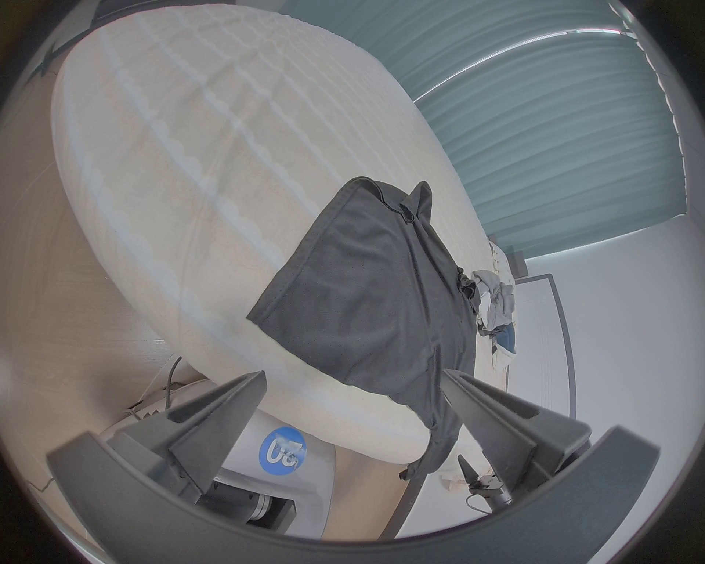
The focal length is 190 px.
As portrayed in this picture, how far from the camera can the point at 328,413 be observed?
0.167 m

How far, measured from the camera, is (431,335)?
12.38 inches

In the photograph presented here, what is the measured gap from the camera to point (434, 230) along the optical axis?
0.398m

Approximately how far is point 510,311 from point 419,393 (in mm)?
578

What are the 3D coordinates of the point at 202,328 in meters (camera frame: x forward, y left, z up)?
(0.116, 0.109, -0.034)

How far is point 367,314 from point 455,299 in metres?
0.311

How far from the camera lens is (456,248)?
1.787 ft

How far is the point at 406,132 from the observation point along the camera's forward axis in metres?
0.506

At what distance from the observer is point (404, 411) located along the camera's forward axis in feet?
0.778

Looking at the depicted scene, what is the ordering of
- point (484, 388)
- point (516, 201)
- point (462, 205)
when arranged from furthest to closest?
point (516, 201)
point (462, 205)
point (484, 388)

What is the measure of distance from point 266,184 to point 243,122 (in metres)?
0.088

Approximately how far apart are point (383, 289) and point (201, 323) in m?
0.202

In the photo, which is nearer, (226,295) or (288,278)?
(226,295)

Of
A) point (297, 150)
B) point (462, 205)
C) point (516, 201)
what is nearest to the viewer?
point (297, 150)

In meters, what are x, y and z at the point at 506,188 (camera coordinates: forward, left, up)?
(1.167, -1.246, 0.749)

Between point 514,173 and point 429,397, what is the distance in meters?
1.711

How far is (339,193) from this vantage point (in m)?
0.227

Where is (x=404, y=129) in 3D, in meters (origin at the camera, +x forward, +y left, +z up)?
(0.505, -0.173, 0.496)

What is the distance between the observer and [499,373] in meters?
0.816

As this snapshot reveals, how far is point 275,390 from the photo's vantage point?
14.3 cm

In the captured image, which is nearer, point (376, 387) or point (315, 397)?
point (315, 397)

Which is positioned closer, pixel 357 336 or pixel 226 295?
pixel 226 295

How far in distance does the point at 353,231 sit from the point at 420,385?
0.253 m
